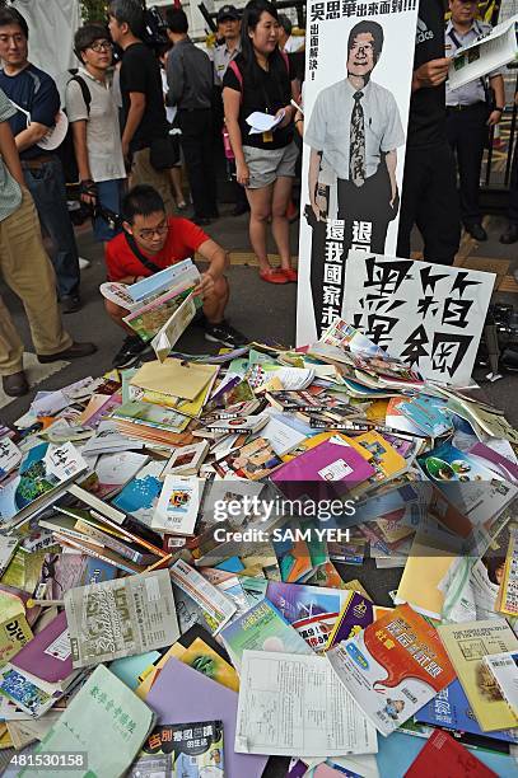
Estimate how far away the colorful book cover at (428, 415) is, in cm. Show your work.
Endpoints: (405, 398), (448, 432)
Real span ≈ 21.6 cm
Apparent span = √((448 - 405)² + (432 - 398)²) = 55 px
Focal length ≈ 580 px
Depth = focal length · real span / apparent span = 580 · 21.6 / 55 = 227.8 cm
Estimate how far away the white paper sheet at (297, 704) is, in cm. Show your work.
Endpoints: (235, 731), (376, 732)
Real span ≈ 37.8 cm
Apparent span = √((376 - 235)² + (732 - 731)²) = 141 px
Depth = focal length · real span / apparent span = 580 · 37.8 / 141 = 155.5 cm
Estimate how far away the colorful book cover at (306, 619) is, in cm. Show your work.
Endpoints: (266, 597), (349, 597)
Real span ≈ 26.5 cm
Apparent span = 349 - 266 = 83 px
Depth = focal length · real span / apparent span = 580 · 26.5 / 83 = 185.2 cm
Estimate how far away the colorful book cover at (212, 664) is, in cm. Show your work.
Endpoints: (183, 648), (239, 682)
Real span ≈ 19.3 cm
Apparent span = √((239 - 183)² + (682 - 648)²) = 66 px
Depth = focal length · real span / apparent span = 580 · 19.3 / 66 = 169.6 cm
